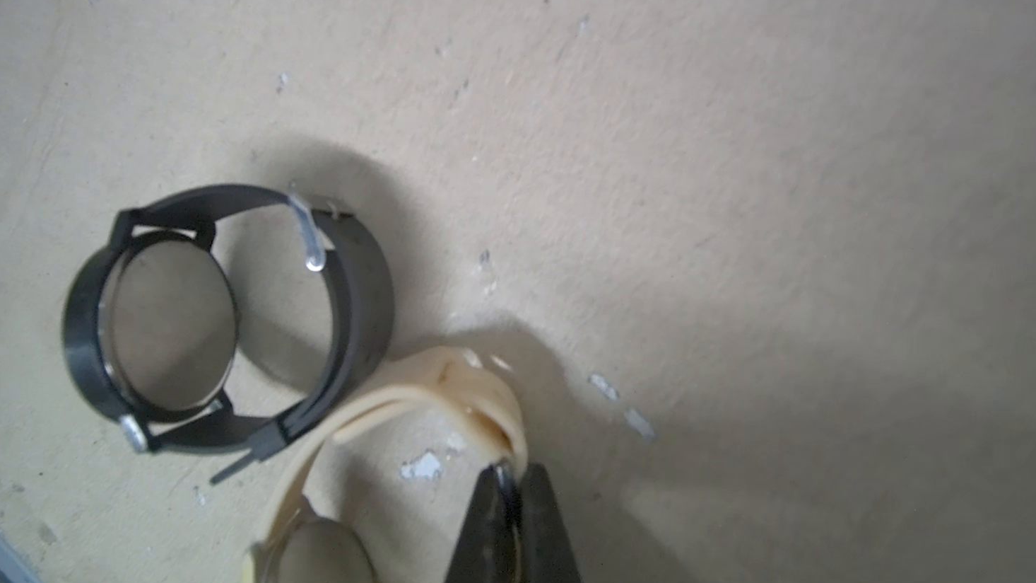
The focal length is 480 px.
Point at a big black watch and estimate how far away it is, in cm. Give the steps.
Location: (152, 316)
Endpoints: (127, 209), (322, 416)
Apparent size = sqrt((322 - 127)^2 + (416 - 209)^2) = 284 px
Real size: about 6.2 cm
Depth = focal length * real size / apparent size = 480 * 6.2 / 284 = 10.5 cm
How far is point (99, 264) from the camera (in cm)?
10.2
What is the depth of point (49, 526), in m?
0.161
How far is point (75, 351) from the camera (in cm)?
9.8
